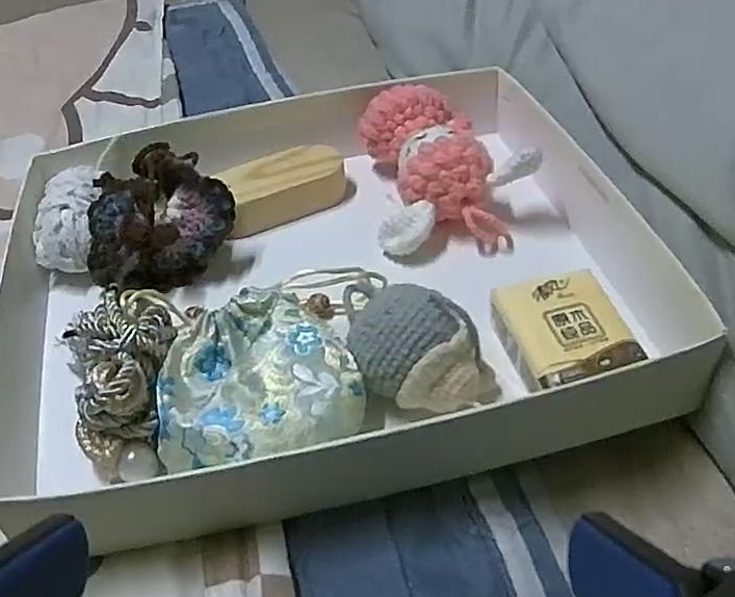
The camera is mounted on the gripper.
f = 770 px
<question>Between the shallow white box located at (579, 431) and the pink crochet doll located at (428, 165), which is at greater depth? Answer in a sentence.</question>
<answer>Seen from the camera, of the shallow white box located at (579, 431) and the pink crochet doll located at (428, 165) the further one is the pink crochet doll.</answer>
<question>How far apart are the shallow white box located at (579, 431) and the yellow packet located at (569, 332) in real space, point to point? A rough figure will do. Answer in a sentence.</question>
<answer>In the real scene, the shallow white box located at (579, 431) and the yellow packet located at (569, 332) are separated by 0.05 m, point to point.</answer>
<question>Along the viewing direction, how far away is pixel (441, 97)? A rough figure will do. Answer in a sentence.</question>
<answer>The distance between the camera and pixel (441, 97) comes out to 0.47 m.</answer>
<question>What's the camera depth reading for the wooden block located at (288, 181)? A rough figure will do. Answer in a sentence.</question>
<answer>The wooden block located at (288, 181) sits 0.45 m from the camera.</answer>
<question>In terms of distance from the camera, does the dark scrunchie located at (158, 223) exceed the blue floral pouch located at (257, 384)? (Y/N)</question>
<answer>Y</answer>
